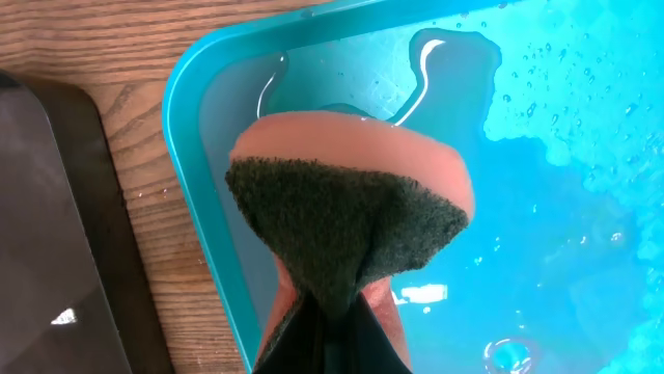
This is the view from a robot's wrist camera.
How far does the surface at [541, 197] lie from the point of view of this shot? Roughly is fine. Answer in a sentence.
The surface at [541, 197] sits about 19 centimetres away.
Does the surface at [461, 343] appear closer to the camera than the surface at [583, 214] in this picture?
nope
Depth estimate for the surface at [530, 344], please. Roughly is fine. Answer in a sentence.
The camera is 23 centimetres from the surface at [530, 344].
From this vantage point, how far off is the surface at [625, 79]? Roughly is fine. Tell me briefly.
Depth: 18 centimetres.
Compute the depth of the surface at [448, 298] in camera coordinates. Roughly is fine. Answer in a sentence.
It's 22 centimetres away.
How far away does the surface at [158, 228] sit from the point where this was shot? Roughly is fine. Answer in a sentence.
It's roughly 21 centimetres from the lens.
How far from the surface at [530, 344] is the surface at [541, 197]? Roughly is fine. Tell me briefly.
About 11 centimetres apart.
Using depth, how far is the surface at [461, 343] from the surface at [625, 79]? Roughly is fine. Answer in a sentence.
The distance is about 18 centimetres.
